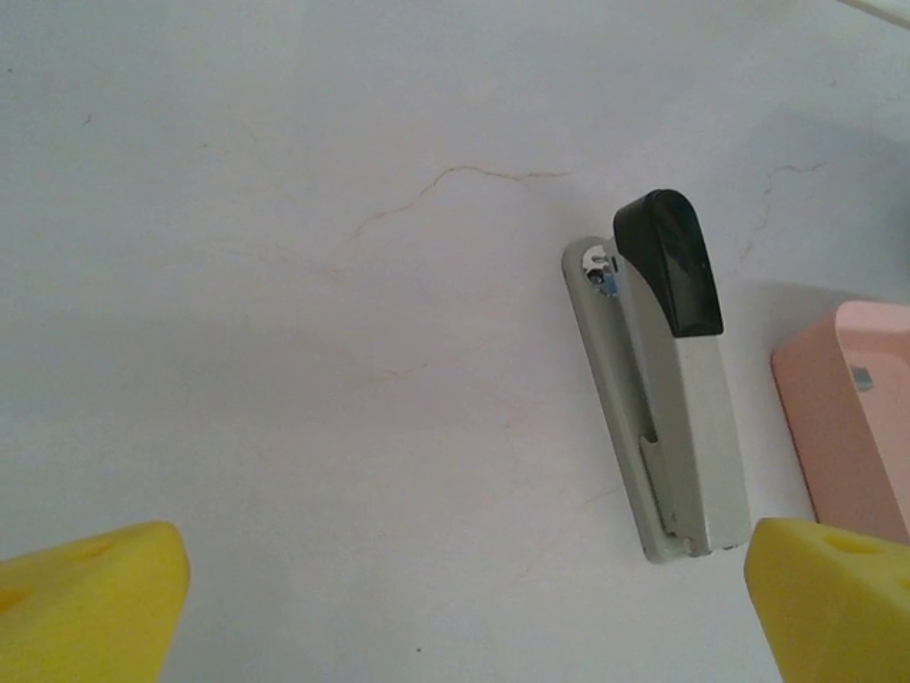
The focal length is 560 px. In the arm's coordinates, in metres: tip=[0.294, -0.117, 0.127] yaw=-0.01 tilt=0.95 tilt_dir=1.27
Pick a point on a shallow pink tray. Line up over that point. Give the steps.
Shallow pink tray: at (842, 373)
Where the gripper would land: (342, 580)
Gap right in the picture ≈ 0.214 m
Gap up in the picture ≈ 0.086 m
Picture right, in the arm's axes = (cos(yaw), sin(yaw)) = (cos(-0.01), sin(-0.01)) = (1.000, -0.010)
Picture up, in the arm's axes = (-sin(yaw), cos(yaw)) = (0.010, 1.000)
Move = gap right × picture right + gap up × picture up = 0.214 × (1.000, -0.010) + 0.086 × (0.010, 1.000) = (0.215, 0.084) m
New position = tip + move = (0.294, -0.117) + (0.215, 0.084) = (0.509, -0.033) m
Distance to move = √(0.215² + 0.084²) = 0.231 m
Already lined up (within 0.02 m)? 0.231 ≥ 0.02, so no
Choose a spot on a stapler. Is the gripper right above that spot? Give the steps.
Stapler: at (643, 292)
Where the gripper would land: (342, 580)
Gap right in the picture ≈ 0.106 m
Gap up in the picture ≈ 0.107 m
Picture right, in the arm's axes = (cos(yaw), sin(yaw)) = (cos(-0.01), sin(-0.01)) = (1.000, -0.010)
Picture up, in the arm's axes = (-sin(yaw), cos(yaw)) = (0.010, 1.000)
Move = gap right × picture right + gap up × picture up = 0.106 × (1.000, -0.010) + 0.107 × (0.010, 1.000) = (0.107, 0.106) m
New position = tip + move = (0.294, -0.117) + (0.107, 0.106) = (0.401, -0.011) m
Distance to move = √(0.107² + 0.106²) = 0.151 m
Lined up (within 0.02 m)? 0.151 ≥ 0.02, so no
